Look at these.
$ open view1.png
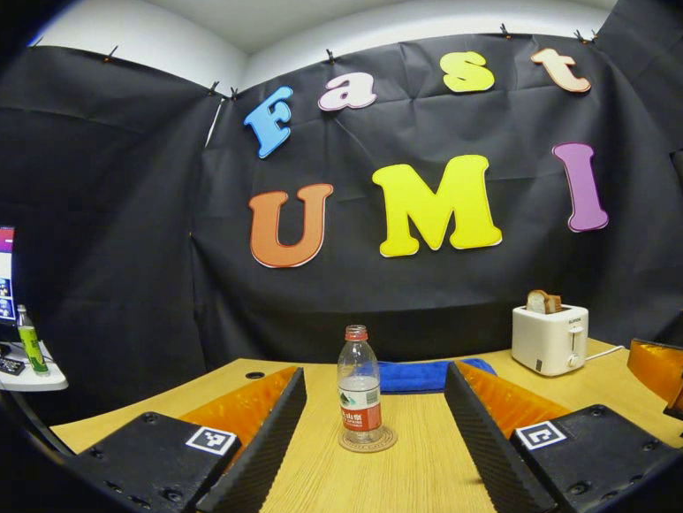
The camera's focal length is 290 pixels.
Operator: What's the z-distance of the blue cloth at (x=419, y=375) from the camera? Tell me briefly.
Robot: I'd estimate 20.8 in.
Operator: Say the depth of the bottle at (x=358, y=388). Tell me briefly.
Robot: 12.7 in.
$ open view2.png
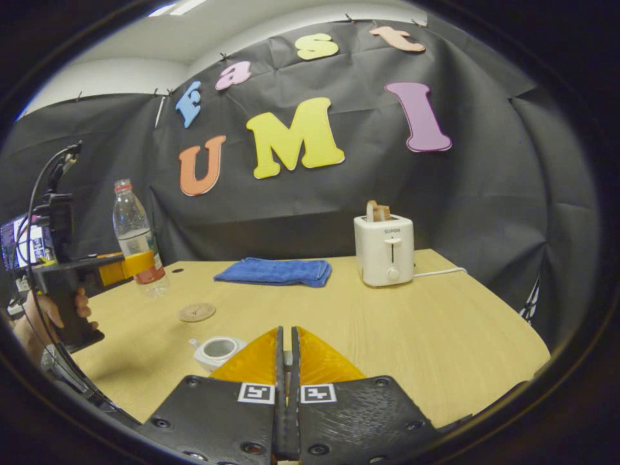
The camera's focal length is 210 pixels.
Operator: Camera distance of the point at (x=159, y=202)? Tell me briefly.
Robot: Depth: 45.0 in.
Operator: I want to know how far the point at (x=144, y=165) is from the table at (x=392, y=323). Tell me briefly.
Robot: 68.4 in
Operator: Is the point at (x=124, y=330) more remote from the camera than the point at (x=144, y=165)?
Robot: no
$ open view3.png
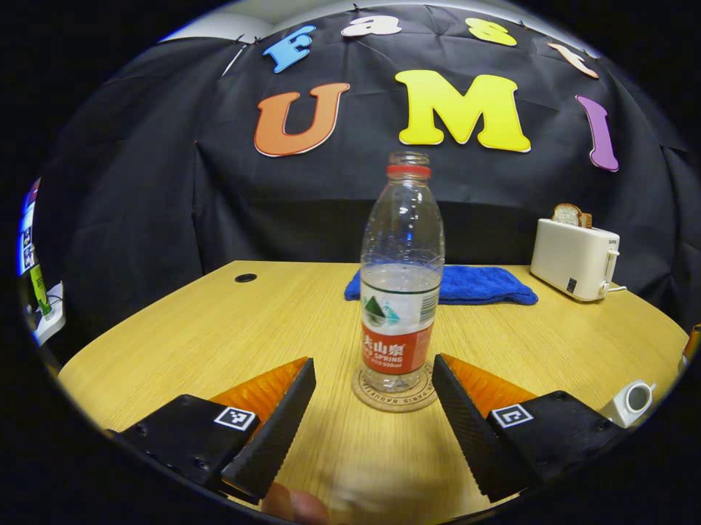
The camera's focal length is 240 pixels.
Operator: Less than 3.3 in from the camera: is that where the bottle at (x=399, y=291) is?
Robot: no
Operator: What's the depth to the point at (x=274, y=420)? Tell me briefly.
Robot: Looks like 2.9 in.
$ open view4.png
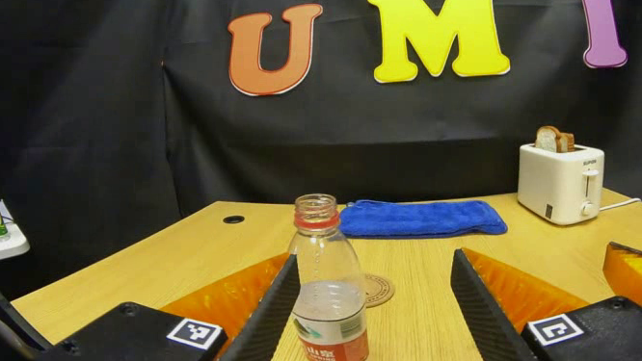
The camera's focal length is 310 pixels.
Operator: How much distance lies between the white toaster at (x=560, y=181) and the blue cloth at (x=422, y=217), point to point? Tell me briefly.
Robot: That's roughly 10.6 in.
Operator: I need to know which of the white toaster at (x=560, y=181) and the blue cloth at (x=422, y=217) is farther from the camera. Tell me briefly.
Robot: The blue cloth is deeper.
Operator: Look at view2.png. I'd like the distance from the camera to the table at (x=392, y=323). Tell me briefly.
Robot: Somewhere near 12.6 in.
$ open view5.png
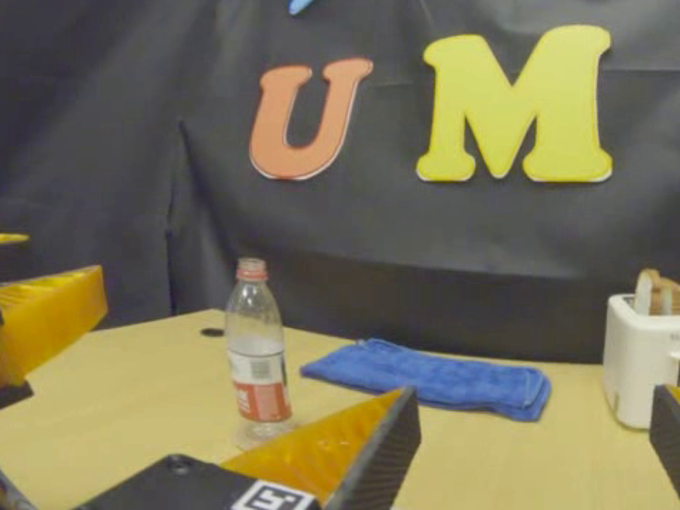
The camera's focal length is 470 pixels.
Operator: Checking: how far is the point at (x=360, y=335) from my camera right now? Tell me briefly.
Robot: Somewhere near 40.3 in.
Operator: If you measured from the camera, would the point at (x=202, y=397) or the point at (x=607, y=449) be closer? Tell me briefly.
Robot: It's the point at (x=607, y=449).
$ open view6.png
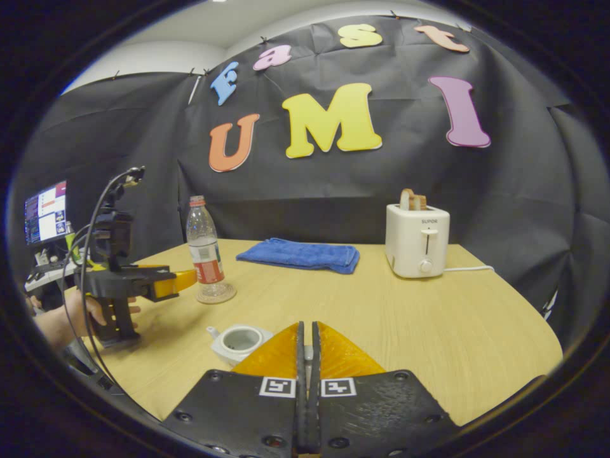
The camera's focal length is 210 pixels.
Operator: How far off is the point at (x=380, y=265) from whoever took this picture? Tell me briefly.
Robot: Around 21.0 in.
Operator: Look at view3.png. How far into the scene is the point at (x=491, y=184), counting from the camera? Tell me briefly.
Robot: I'd estimate 16.2 in.
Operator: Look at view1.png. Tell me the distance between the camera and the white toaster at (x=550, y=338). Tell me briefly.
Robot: Depth: 15.5 in.
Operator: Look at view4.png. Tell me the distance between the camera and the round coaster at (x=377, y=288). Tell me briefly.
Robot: 15.1 in.
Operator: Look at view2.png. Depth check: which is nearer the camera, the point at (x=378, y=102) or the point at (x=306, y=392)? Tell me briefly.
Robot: The point at (x=306, y=392) is nearer.
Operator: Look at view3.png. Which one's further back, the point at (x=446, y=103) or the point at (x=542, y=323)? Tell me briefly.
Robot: The point at (x=446, y=103) is the farther one.
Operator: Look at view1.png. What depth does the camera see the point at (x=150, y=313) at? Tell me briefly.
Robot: Depth: 28.3 in.
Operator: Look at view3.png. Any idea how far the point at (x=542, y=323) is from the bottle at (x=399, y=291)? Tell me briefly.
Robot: Straight line: 10.7 in.
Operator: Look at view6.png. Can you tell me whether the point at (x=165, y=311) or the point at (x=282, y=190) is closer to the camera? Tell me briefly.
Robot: That would be the point at (x=165, y=311).
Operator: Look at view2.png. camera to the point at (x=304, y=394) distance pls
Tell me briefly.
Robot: 2.3 in.
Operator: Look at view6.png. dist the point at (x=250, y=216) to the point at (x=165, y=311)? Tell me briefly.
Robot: 27.5 in
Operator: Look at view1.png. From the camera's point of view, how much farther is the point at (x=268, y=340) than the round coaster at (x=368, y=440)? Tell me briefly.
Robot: It's 18.7 in deeper.
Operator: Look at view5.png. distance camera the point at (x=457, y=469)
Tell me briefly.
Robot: Close to 17.3 in.
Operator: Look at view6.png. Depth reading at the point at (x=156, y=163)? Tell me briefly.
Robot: 43.7 in, roughly.
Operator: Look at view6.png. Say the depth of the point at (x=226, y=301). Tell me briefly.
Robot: Roughly 14.8 in.
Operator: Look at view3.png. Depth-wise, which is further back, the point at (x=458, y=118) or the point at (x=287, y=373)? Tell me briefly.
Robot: It would be the point at (x=458, y=118).
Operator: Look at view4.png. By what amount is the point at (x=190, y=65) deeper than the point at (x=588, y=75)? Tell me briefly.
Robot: Something like 13.7 in.
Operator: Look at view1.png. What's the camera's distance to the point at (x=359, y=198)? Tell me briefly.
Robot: It's about 30.3 in away.
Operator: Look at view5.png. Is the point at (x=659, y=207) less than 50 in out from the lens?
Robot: yes
